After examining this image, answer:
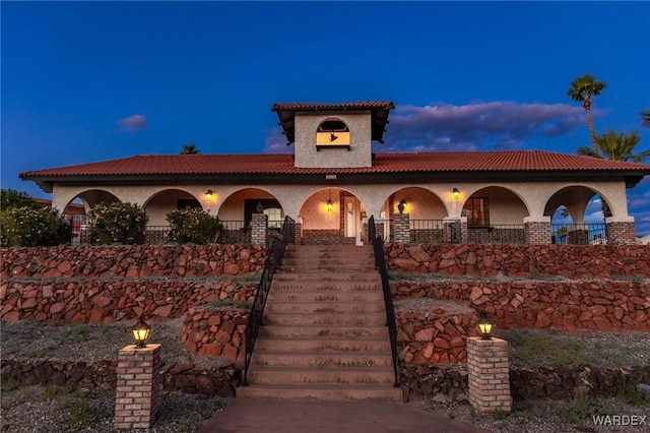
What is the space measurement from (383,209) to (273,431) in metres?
13.0

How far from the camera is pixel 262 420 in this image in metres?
5.47

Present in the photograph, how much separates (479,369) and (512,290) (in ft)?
15.4

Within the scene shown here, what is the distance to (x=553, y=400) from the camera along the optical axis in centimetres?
634

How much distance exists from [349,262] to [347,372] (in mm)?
4530

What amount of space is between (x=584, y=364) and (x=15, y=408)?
9450 millimetres

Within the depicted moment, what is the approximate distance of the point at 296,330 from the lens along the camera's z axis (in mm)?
7824

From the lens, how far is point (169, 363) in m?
6.94

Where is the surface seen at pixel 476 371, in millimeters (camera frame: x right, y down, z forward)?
(2330, 2377, 5871)

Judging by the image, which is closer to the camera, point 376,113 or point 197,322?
point 197,322

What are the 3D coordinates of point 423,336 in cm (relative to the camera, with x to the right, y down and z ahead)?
(189, 233, 739)

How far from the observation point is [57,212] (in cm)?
1441

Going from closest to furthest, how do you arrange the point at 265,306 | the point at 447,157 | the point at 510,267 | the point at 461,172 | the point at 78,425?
the point at 78,425, the point at 265,306, the point at 510,267, the point at 461,172, the point at 447,157

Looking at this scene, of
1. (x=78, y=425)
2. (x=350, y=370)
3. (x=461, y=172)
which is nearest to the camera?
(x=78, y=425)

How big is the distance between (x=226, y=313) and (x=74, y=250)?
726 cm

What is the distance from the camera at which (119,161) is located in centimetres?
1781

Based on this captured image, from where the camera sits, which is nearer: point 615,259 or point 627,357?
point 627,357

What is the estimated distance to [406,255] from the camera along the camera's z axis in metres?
12.1

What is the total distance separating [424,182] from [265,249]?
23.3 ft

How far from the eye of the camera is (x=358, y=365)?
698 centimetres

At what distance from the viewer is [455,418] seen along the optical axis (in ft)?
18.4

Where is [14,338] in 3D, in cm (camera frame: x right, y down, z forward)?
(-674, 266, 831)
